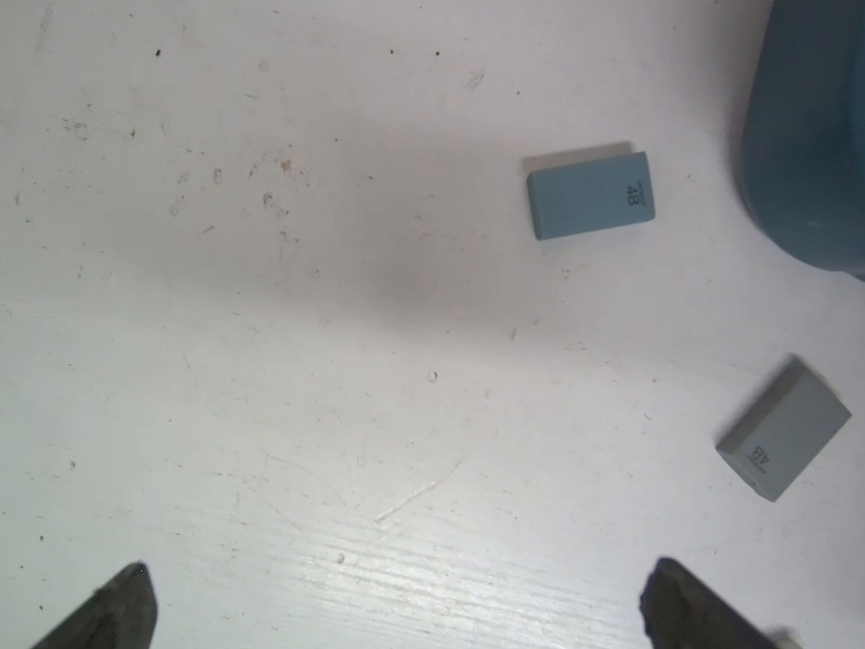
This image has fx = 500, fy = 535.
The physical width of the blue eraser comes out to 2.4cm.
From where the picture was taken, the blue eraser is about 18.8cm away.
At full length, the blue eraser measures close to 4.6cm.
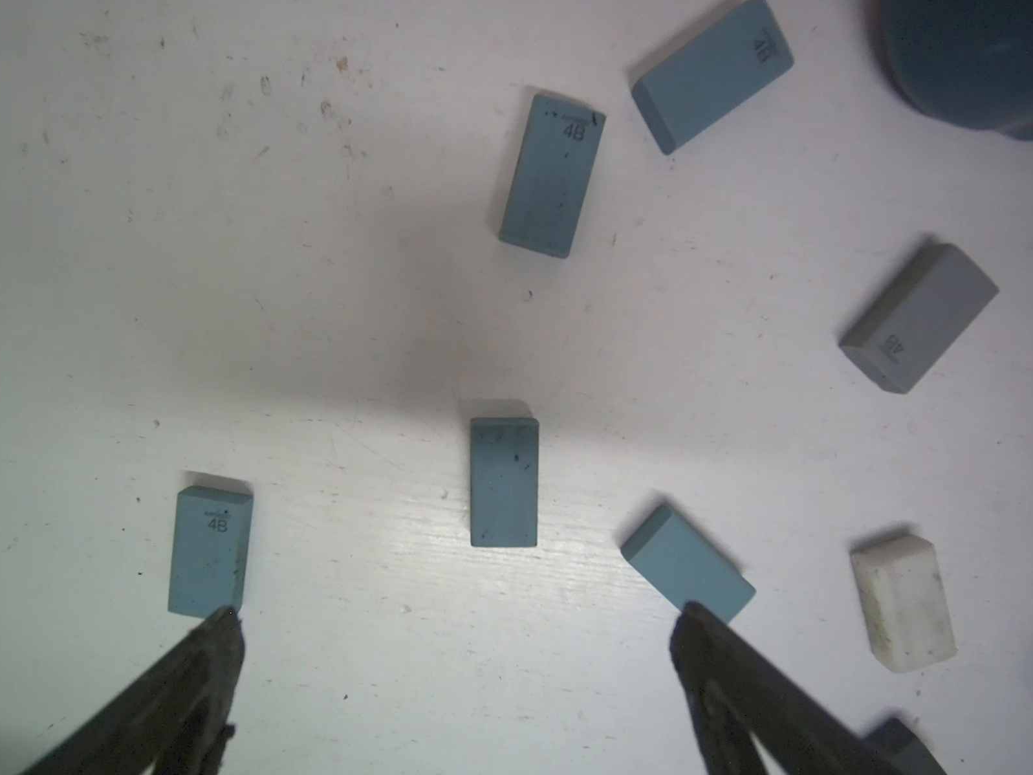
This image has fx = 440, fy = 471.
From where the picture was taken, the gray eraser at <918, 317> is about 14.9cm away.
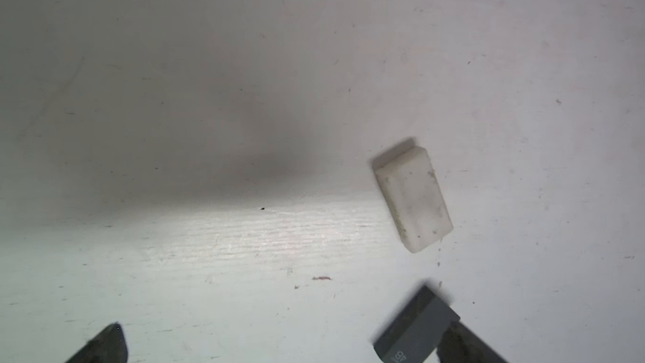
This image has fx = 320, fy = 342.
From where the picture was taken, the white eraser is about 15.0cm away.
